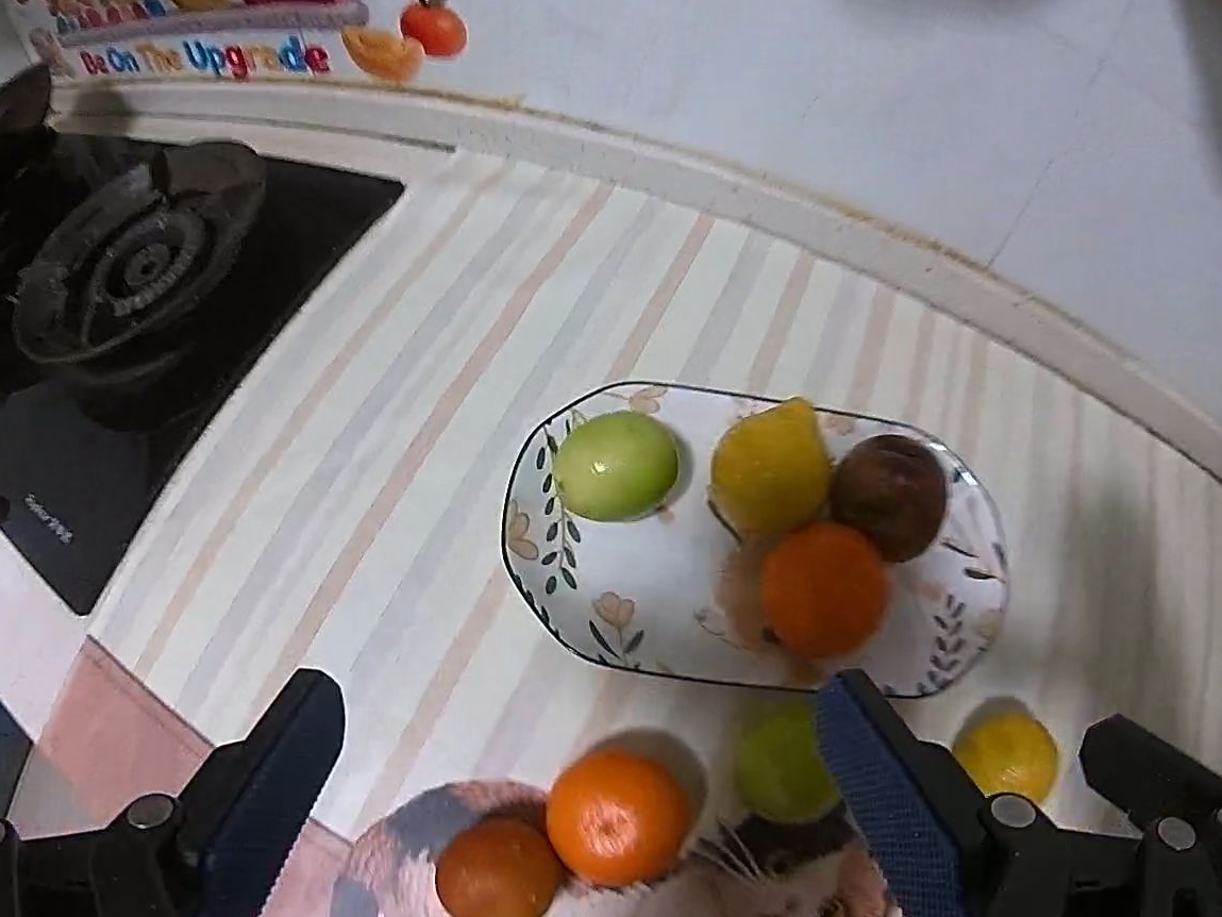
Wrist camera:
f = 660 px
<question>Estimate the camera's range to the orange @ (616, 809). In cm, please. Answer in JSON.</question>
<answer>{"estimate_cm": 24.7}</answer>
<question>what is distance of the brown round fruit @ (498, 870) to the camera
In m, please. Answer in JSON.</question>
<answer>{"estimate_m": 0.234}</answer>
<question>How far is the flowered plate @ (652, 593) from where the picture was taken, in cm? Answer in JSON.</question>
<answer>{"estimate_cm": 32.7}</answer>
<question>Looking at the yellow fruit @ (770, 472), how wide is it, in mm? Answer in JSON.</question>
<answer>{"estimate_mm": 61}</answer>
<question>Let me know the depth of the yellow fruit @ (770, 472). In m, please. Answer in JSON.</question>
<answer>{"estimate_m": 0.296}</answer>
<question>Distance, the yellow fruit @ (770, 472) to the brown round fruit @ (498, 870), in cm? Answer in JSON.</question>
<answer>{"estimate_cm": 21.4}</answer>
